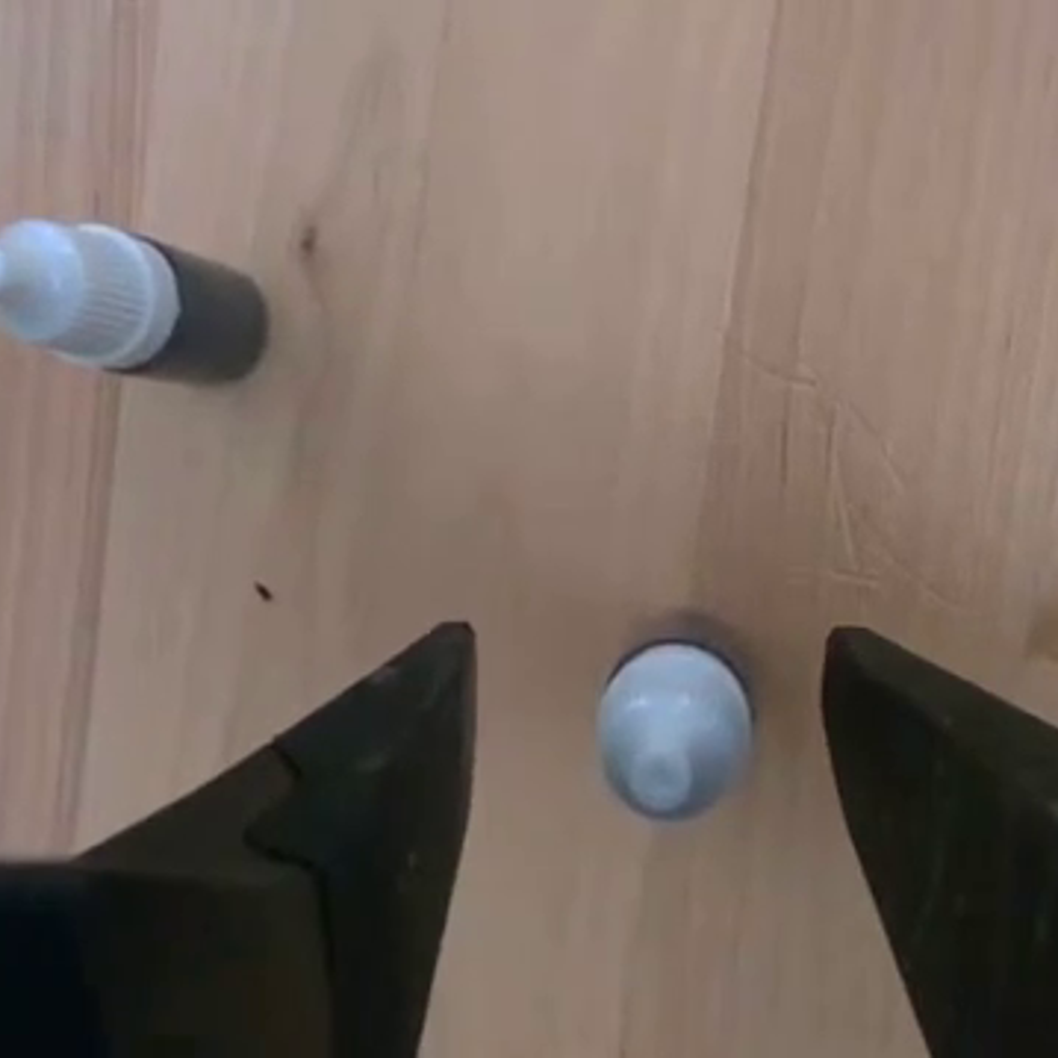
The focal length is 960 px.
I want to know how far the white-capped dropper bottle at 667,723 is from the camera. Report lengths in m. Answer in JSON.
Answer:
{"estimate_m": 0.095}
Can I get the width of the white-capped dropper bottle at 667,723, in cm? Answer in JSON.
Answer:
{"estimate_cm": 1.7}
